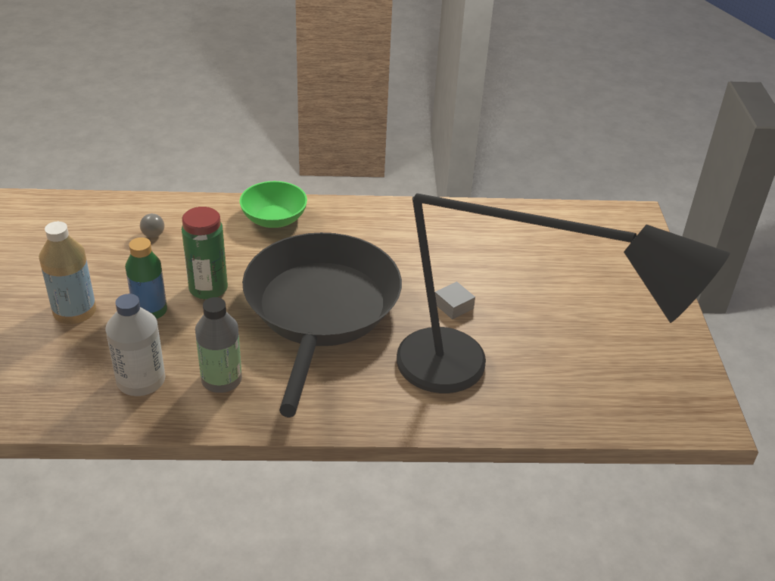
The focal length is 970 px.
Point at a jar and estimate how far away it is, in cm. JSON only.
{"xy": [204, 253], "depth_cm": 142.6}
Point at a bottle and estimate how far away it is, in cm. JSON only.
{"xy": [66, 276], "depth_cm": 138.2}
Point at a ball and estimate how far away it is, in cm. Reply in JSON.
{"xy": [152, 225], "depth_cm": 157.6}
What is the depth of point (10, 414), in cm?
130.0
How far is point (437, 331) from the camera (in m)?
1.368
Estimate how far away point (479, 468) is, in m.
2.296
